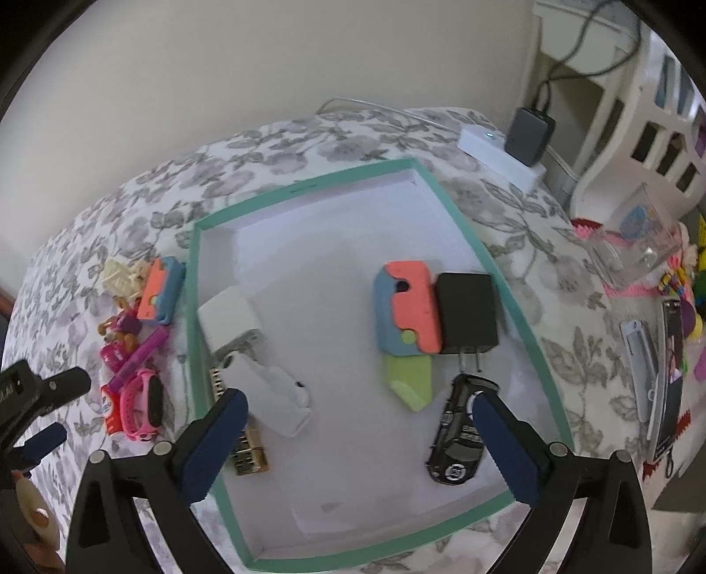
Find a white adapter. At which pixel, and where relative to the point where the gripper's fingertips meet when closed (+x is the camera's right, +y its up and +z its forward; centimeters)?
[230,320], offset (-9.1, 3.0, 4.8)

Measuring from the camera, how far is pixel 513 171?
25.7 cm

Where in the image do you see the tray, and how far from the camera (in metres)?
(309, 188), 0.240 metres

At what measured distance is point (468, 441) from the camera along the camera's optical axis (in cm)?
13.5

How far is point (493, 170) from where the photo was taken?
0.278m

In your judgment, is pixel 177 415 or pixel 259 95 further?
pixel 259 95

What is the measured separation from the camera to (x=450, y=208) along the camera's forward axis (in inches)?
8.52

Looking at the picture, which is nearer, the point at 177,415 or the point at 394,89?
the point at 177,415

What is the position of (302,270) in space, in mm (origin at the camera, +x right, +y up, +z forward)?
(-46, 34, 223)

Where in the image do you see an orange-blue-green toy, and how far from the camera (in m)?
[408,318], 0.177 m

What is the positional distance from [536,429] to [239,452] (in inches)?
8.36

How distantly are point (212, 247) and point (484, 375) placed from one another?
0.271 m

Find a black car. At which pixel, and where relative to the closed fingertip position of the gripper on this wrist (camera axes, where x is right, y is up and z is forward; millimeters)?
[459, 437], offset (58, -37, 8)

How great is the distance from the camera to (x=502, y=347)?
0.606 ft

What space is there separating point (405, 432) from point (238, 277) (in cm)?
18.6

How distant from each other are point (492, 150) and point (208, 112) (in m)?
0.451

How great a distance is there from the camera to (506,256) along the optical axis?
0.222 meters

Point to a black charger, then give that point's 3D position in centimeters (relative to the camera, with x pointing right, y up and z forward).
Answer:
[468, 314], at (7.3, -0.2, 16.9)

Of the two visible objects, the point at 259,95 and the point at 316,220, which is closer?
the point at 316,220

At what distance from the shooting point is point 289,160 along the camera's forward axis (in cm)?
29.8

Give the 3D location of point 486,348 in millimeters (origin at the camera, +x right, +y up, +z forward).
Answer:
(88, -25, 169)

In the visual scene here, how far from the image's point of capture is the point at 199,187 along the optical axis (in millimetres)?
294
